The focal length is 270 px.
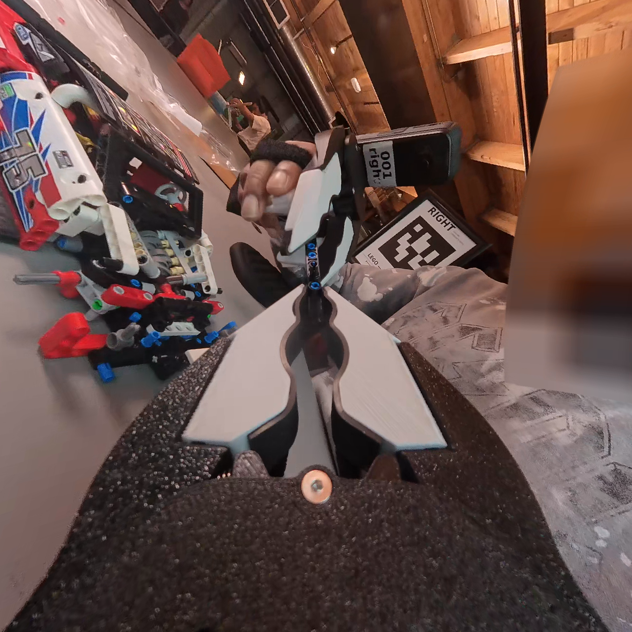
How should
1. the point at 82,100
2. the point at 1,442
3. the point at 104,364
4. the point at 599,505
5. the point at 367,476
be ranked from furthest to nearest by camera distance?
1. the point at 599,505
2. the point at 82,100
3. the point at 104,364
4. the point at 1,442
5. the point at 367,476

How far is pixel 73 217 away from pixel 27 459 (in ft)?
0.36

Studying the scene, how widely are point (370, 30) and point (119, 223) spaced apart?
4840 mm

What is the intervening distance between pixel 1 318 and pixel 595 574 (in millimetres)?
360

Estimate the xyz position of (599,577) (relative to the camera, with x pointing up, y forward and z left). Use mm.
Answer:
(-169, 172, -184)

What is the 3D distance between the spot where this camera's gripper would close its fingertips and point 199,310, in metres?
0.08

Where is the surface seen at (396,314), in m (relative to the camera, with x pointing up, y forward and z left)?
(0.002, 0.390, -0.118)

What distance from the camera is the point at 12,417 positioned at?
0.09 metres

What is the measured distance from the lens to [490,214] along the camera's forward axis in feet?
14.68

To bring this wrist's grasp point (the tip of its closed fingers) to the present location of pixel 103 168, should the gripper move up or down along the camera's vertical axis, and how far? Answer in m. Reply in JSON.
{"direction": "up", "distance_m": 0.064}

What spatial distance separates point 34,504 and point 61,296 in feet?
0.31

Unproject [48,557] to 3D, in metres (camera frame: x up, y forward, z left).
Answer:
(-0.075, 0.082, 0.083)

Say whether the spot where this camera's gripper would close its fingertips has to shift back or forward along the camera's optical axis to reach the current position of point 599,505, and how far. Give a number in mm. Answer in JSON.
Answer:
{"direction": "forward", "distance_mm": 33}

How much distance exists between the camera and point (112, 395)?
0.417 feet

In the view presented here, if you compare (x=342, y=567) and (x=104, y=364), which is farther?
(x=104, y=364)

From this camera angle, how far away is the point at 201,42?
2053 mm

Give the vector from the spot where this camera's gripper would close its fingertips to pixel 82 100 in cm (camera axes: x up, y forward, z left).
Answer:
(11.1, 0.2, 13.6)

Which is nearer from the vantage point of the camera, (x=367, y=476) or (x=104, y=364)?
(x=367, y=476)

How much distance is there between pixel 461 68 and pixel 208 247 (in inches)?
189.18

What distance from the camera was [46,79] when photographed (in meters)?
0.16

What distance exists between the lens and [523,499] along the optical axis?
0.177ft

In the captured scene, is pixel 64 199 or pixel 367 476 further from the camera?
pixel 64 199

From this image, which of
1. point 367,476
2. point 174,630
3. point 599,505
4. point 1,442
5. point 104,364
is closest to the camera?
point 174,630

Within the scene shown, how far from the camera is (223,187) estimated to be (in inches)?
24.14

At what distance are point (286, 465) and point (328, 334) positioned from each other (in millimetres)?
147

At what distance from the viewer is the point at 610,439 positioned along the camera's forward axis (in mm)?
203

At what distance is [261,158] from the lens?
219 mm
